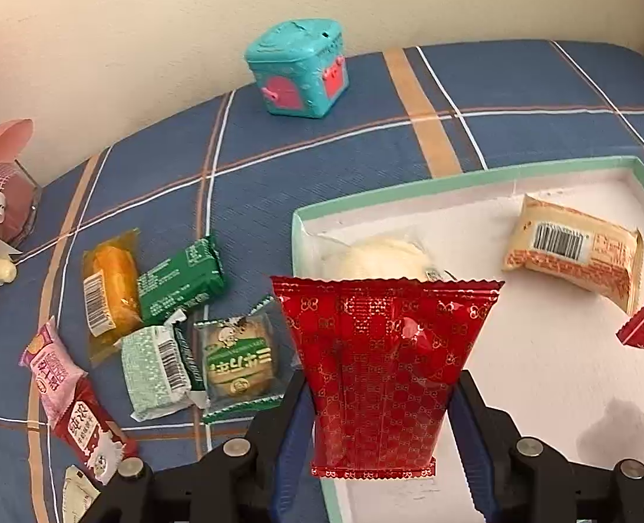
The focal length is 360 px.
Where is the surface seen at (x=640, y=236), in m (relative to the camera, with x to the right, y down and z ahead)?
(0.211, -0.022, 0.174)

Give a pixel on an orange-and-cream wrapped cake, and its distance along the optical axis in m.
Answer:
[574,250], 0.180 m

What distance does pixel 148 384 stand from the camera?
0.22m

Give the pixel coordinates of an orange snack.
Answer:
(108,288)

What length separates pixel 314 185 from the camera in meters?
0.30

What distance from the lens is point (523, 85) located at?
1.030 feet

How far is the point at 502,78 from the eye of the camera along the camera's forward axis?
32.5 cm

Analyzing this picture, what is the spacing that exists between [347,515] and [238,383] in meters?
0.10

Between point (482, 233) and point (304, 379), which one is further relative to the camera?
point (482, 233)

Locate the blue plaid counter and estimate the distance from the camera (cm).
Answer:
(528, 88), 31.0 cm

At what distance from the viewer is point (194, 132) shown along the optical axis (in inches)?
15.36

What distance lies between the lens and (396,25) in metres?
0.39

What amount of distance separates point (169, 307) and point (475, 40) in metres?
0.48

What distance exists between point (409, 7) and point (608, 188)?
1.073ft

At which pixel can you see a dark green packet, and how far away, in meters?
[180,280], 0.257 meters

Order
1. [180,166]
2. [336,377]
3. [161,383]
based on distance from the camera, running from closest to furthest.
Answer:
[336,377], [161,383], [180,166]

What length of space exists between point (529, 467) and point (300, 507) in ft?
0.57

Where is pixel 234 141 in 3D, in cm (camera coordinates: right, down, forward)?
(-9.4, -12.5, 35.8)

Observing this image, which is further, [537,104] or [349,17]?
[349,17]

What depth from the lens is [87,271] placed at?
27.0cm

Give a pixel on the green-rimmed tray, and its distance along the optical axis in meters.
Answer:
(498, 173), 0.237 meters

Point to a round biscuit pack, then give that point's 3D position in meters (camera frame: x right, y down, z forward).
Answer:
(239,363), at (-0.053, 0.063, 0.218)

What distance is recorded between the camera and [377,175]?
11.24 inches
